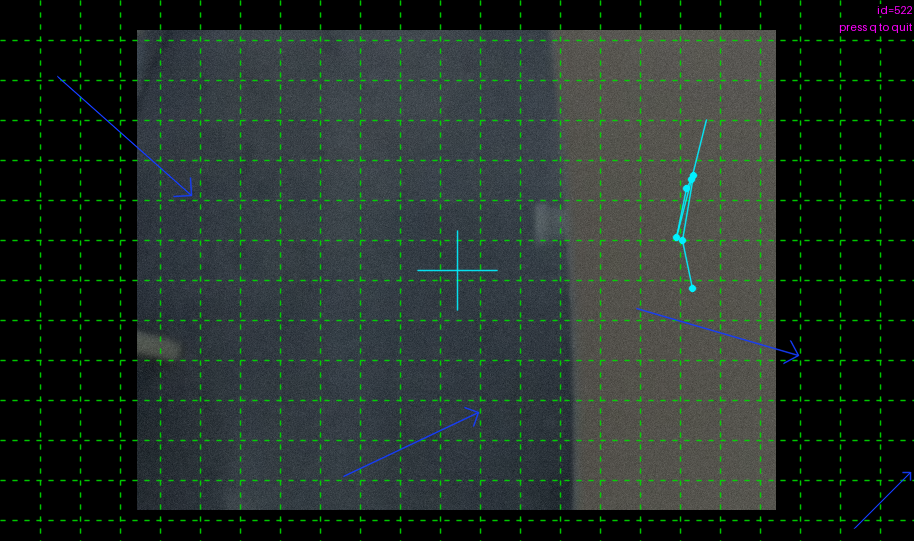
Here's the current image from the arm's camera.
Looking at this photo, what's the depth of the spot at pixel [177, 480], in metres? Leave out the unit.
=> 1.27
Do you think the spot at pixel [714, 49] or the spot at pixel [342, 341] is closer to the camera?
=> spot at pixel [714, 49]
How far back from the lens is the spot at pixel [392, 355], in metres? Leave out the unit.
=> 1.30
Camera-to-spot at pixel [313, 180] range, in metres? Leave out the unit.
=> 1.44
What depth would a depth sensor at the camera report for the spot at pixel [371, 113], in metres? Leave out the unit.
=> 1.47
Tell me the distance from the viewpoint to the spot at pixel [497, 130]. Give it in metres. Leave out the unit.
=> 1.43
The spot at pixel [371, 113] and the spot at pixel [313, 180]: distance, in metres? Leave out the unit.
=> 0.18
